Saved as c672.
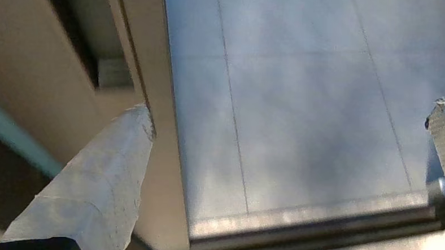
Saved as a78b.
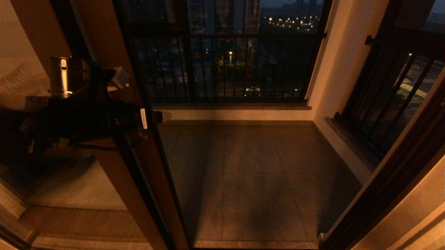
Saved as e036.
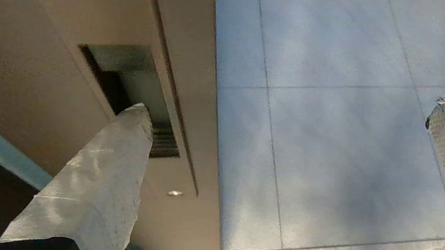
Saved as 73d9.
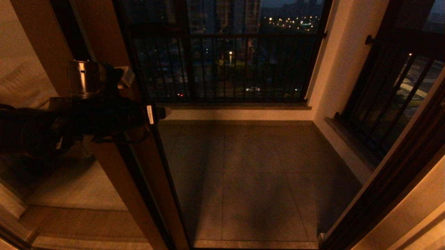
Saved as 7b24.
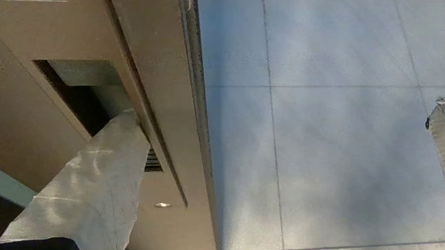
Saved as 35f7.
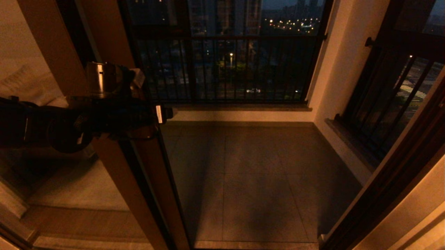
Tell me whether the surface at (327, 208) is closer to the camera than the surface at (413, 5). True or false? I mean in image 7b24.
True.
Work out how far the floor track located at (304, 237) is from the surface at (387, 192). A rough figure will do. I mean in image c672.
0.4m.
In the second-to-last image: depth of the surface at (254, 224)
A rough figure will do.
1.2m.
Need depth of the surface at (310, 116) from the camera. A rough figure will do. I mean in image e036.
1.3m.
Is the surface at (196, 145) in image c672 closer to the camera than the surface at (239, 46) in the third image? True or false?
True.
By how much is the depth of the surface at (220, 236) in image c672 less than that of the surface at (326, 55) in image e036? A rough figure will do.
0.3m.
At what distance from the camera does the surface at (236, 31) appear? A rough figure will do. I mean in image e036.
1.5m.
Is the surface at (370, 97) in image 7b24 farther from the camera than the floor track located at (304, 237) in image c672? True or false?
True.
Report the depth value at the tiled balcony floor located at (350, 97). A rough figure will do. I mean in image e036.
1.4m.
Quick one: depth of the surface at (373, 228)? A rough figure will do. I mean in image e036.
1.1m.
